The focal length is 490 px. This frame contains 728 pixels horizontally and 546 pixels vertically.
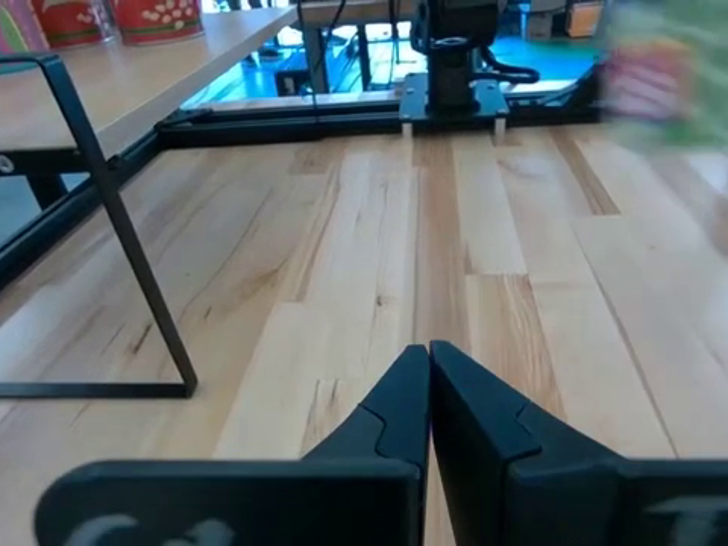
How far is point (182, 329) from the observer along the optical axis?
335 millimetres

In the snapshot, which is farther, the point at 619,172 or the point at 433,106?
the point at 433,106

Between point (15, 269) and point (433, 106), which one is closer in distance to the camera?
point (15, 269)

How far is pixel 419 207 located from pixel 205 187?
235 millimetres

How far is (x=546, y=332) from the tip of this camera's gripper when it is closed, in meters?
0.216

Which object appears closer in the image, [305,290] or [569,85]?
[305,290]

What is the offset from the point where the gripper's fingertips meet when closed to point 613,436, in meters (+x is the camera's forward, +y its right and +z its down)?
(0.128, 0.110, 0.060)

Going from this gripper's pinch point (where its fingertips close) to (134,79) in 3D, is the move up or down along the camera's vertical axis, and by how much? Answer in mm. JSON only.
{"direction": "up", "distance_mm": 134}

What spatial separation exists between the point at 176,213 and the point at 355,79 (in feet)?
7.937

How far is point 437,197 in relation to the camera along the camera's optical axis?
456 mm

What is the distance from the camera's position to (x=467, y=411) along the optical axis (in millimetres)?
73

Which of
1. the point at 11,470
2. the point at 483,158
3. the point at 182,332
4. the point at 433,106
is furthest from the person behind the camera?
the point at 433,106

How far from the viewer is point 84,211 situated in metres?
0.499

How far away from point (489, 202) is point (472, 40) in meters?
0.205

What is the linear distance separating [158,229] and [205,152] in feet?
0.631

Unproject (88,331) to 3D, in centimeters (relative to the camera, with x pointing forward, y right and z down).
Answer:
(34.3, -19.0, 4.0)

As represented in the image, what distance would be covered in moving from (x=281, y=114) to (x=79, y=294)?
0.354m

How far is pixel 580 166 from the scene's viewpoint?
19.02 inches

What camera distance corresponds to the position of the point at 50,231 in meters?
0.459

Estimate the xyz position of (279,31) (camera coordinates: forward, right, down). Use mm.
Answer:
(461, -78, -225)

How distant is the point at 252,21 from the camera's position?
17.49 inches

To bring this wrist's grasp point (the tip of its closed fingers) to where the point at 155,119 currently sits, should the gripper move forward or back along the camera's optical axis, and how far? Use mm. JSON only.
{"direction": "forward", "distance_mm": 147}

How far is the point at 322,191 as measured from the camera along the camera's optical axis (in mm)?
491

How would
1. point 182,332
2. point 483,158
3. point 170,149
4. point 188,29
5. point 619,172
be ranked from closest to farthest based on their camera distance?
point 182,332, point 188,29, point 619,172, point 483,158, point 170,149

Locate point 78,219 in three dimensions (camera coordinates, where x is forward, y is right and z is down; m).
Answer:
(0.489, -0.281, -0.053)

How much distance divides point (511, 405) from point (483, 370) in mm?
16

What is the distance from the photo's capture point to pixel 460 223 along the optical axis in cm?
41.6
